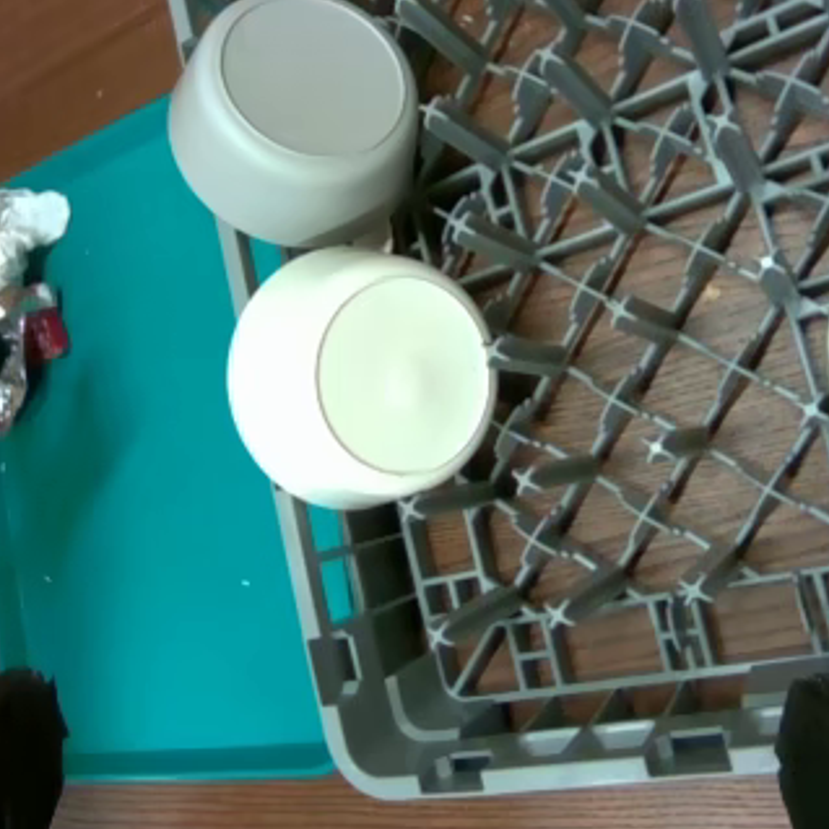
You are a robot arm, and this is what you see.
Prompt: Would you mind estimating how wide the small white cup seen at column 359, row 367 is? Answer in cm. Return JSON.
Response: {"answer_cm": 10.9}

